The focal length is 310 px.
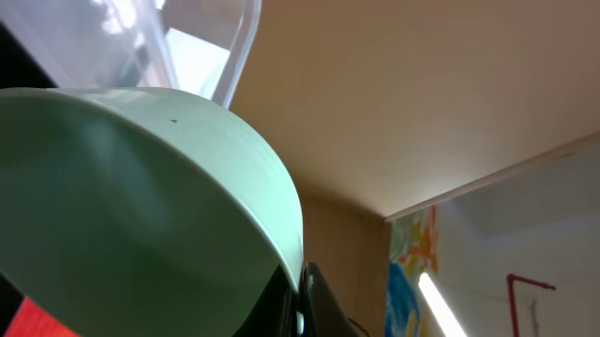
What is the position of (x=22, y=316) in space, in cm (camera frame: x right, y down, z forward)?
(-21.6, 11.4, 23.4)

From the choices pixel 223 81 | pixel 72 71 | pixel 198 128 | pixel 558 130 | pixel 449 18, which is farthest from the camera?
pixel 558 130

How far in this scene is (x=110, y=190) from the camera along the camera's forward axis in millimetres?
125

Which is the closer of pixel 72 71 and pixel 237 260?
pixel 237 260

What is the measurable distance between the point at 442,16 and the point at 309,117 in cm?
37.3

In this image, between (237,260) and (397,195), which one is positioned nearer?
(237,260)

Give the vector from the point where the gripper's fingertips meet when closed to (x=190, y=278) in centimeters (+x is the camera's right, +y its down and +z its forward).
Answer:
(-4.9, 1.6, 4.3)

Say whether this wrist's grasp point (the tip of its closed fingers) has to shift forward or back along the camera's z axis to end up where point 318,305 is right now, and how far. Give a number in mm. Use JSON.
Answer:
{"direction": "back", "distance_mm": 30}

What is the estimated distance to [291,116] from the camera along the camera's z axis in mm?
768

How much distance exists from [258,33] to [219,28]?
268mm

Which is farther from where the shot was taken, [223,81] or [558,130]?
[558,130]

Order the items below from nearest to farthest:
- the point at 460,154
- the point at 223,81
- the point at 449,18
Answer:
1. the point at 223,81
2. the point at 449,18
3. the point at 460,154

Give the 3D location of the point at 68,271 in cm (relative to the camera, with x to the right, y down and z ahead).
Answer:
(-9.0, 3.9, 11.7)

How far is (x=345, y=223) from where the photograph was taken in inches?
42.00

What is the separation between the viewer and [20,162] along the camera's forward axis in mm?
100

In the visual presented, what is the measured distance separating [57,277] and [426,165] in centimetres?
82.7

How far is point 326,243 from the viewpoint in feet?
3.380

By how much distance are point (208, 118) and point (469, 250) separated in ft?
4.618

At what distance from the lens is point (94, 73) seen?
0.235 m

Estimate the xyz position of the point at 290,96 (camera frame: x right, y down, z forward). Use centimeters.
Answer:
(-2.5, -16.6, 69.5)

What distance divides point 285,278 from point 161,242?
85 mm

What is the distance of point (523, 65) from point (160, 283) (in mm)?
584

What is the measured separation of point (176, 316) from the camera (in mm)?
126

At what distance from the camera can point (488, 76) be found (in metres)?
0.515

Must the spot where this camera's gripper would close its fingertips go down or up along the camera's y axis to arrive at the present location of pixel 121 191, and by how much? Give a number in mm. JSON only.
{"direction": "up", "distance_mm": 25}

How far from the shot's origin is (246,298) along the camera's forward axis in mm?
134

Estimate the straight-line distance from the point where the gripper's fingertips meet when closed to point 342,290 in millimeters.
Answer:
970
